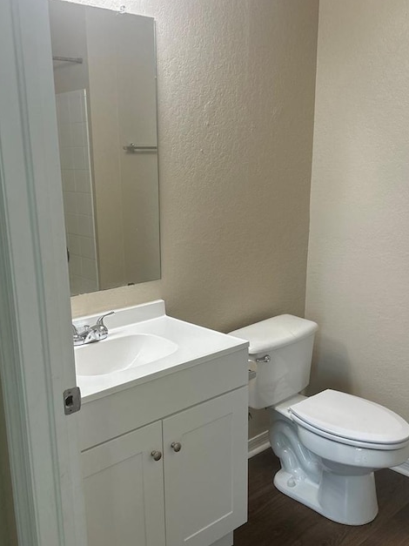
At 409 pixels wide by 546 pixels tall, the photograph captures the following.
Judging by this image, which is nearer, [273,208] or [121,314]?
[121,314]

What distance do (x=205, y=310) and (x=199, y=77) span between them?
91cm

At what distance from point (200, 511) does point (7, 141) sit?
1.36 metres

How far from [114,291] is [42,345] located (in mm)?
967

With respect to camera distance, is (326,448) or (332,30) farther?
(332,30)

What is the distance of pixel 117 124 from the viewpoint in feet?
6.25

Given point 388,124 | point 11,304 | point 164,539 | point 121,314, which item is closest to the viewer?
point 11,304

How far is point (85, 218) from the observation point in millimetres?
1884

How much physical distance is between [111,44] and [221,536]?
1.71 m

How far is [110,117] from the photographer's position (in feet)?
6.20

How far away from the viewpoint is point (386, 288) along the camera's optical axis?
96.7 inches

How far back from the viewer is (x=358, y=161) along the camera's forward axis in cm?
248

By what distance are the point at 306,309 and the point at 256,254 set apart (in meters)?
0.51

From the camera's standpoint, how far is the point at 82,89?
1.81m

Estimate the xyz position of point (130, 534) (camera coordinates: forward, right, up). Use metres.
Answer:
(1.59, -0.22, -0.77)

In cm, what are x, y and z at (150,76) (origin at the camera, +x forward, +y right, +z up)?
(196, -19, 68)

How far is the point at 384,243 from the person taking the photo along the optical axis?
8.01ft

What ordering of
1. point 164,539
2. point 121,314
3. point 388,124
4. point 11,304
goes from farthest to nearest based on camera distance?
point 388,124
point 121,314
point 164,539
point 11,304

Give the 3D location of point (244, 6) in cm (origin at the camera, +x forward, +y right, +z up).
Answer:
(222, 15, 104)

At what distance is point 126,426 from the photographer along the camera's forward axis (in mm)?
1534

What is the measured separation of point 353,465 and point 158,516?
777 millimetres

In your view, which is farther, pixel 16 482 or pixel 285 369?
pixel 285 369

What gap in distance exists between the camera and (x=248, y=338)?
224 centimetres
